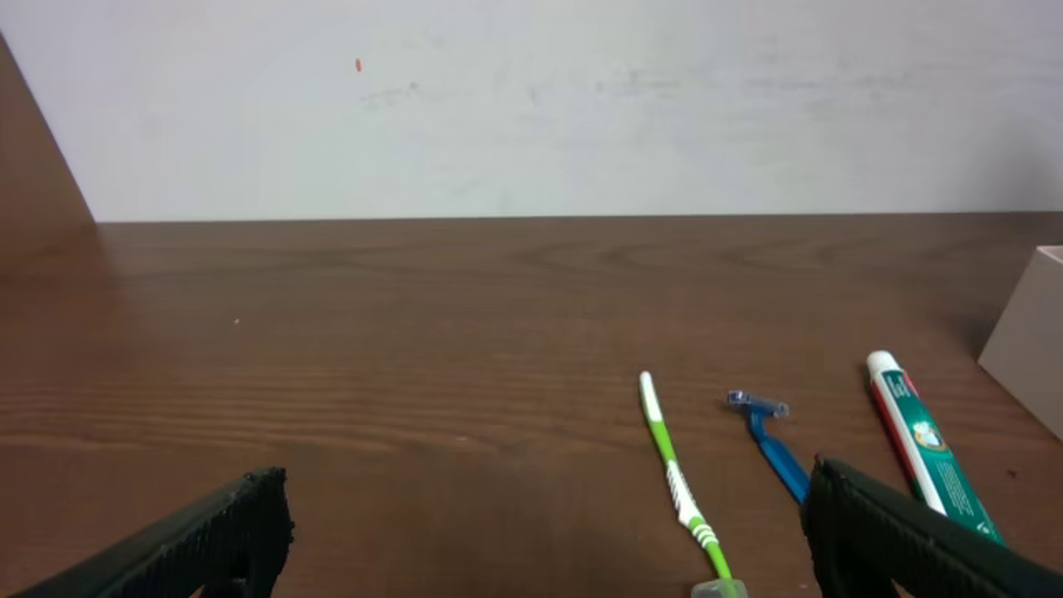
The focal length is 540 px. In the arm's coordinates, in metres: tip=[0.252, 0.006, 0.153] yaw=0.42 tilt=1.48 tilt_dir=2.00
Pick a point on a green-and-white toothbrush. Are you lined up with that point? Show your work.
Green-and-white toothbrush: pixel (688, 509)
Going straight down, the gripper lands: below the image
Offset right in the image: about 0.078 m
Offset up in the image: about 0.115 m
Image right, in the arm's axes = (cos(yaw), sin(yaw)) = (cos(0.42), sin(0.42)) = (0.913, 0.408)
Image up, in the arm's axes = (-sin(yaw), cos(yaw)) = (-0.408, 0.913)
Move = offset right * image right + offset up * image up = 0.078 * (0.913, 0.408) + 0.115 * (-0.408, 0.913) = (0.024, 0.137) m
Target = tip + move = (0.252, 0.006) + (0.024, 0.137) = (0.276, 0.143) m
Distance to move = sqrt(0.024^2 + 0.137^2) = 0.139 m
Lined up (within 0.02 m)? 0.139 >= 0.02, so no
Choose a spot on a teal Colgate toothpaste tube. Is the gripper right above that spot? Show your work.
Teal Colgate toothpaste tube: pixel (939, 480)
Going straight down, the gripper lands: below the image
Offset right in the image: about 0.208 m
Offset up in the image: about 0.125 m
Image right, in the arm's axes = (cos(yaw), sin(yaw)) = (cos(0.42), sin(0.42)) = (0.913, 0.408)
Image up, in the arm's axes = (-sin(yaw), cos(yaw)) = (-0.408, 0.913)
Move = offset right * image right + offset up * image up = 0.208 * (0.913, 0.408) + 0.125 * (-0.408, 0.913) = (0.139, 0.199) m
Target = tip + move = (0.252, 0.006) + (0.139, 0.199) = (0.391, 0.205) m
Distance to move = sqrt(0.139^2 + 0.199^2) = 0.243 m
Lined up (within 0.02 m)? 0.243 >= 0.02, so no
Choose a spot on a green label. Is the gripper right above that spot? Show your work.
Green label: pixel (965, 509)
Going straight down, the gripper lands: below the image
Offset right in the image: about 0.212 m
Offset up in the image: about 0.110 m
Image right, in the arm's axes = (cos(yaw), sin(yaw)) = (cos(0.42), sin(0.42)) = (0.913, 0.408)
Image up, in the arm's axes = (-sin(yaw), cos(yaw)) = (-0.408, 0.913)
Move = offset right * image right + offset up * image up = 0.212 * (0.913, 0.408) + 0.110 * (-0.408, 0.913) = (0.149, 0.187) m
Target = tip + move = (0.252, 0.006) + (0.149, 0.187) = (0.401, 0.193) m
Distance to move = sqrt(0.149^2 + 0.187^2) = 0.239 m
Lined up (within 0.02 m)? 0.239 >= 0.02, so no
